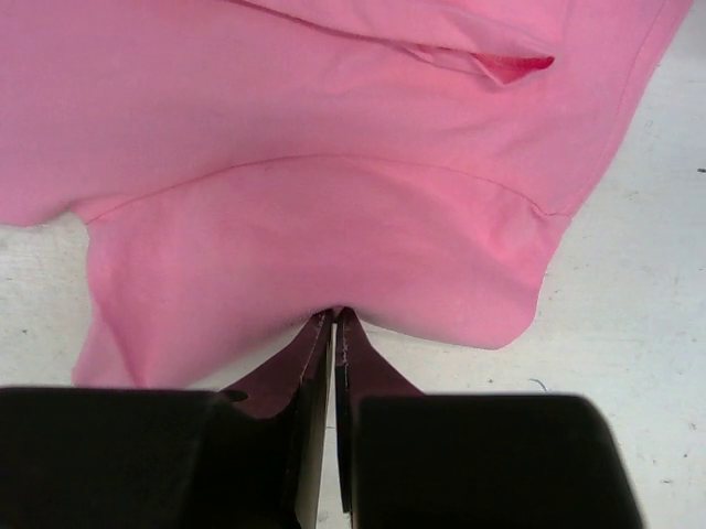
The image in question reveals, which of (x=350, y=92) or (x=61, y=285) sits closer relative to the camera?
(x=350, y=92)

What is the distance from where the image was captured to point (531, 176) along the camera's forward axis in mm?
173

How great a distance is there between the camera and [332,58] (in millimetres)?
150

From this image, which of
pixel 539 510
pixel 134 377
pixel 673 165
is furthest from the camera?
pixel 673 165

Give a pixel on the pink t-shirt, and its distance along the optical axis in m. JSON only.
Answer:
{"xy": [310, 231], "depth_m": 0.163}

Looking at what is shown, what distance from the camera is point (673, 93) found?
0.592 feet

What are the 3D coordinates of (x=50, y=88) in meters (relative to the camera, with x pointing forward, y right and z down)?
(0.145, -0.103, -0.062)

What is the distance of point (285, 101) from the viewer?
15.0cm

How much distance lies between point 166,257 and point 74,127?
5.4cm

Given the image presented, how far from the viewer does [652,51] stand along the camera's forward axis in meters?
0.168

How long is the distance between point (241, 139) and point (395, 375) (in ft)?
0.349

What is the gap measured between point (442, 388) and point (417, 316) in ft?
0.178

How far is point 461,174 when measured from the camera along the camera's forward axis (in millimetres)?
168

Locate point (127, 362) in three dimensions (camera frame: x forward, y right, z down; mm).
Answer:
(167, -88, 35)

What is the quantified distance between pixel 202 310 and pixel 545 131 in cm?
14.9

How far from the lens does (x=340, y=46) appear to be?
0.491ft

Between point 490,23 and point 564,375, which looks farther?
point 564,375

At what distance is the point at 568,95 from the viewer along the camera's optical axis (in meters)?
0.165
